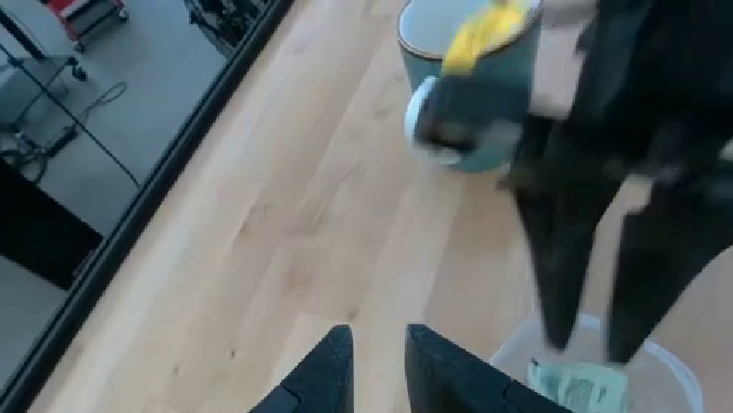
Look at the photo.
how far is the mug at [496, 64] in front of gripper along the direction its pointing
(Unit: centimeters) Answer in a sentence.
The forward offset of the mug at [496, 64] from the gripper's fingertips along the tool axis is 21.3 centimeters.
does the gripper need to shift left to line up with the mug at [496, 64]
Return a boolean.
False
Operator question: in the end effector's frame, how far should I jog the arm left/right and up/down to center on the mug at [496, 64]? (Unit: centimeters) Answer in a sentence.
The alignment correction needed for the mug at [496, 64] in the gripper's frame is 9.1 centimeters right and 7.3 centimeters up.
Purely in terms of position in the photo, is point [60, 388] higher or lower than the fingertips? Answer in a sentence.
In the photo, point [60, 388] appears lower than the fingertips.
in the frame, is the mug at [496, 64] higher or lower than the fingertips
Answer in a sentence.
In the frame, the mug at [496, 64] appears higher than the fingertips.
